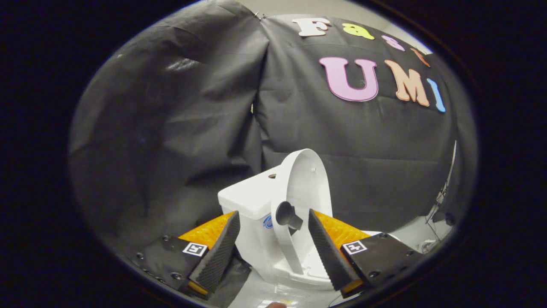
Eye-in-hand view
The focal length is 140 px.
The point at x=363, y=138 is at a depth of 0.577 m.
In this image, the depth of the point at x=395, y=175 is roughly 0.550 m.
The scene depth at the point at x=214, y=157 is 0.434 m.
Comparing the point at x=321, y=89 with the point at x=348, y=249, the object at greater depth is the point at x=321, y=89.
The segment joining the point at x=233, y=111 and the point at x=363, y=138 has a length of 0.607 m.
When the point at x=233, y=111 and the point at x=278, y=104 are compared by camera distance, the farther is the point at x=278, y=104.
The real-world distance between the point at x=321, y=89 and the point at x=278, y=104 is approximately 0.240 m.
The 3D distance between the point at x=395, y=175 and the point at x=348, y=249 comes to 0.767 m.
